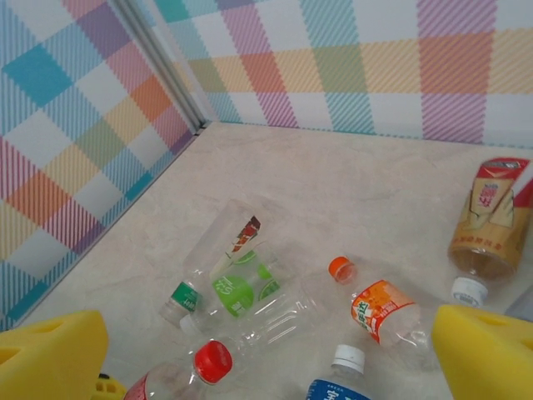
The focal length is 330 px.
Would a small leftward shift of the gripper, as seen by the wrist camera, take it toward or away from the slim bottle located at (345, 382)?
away from
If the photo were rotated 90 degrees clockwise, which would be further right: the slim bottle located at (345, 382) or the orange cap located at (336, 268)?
the orange cap
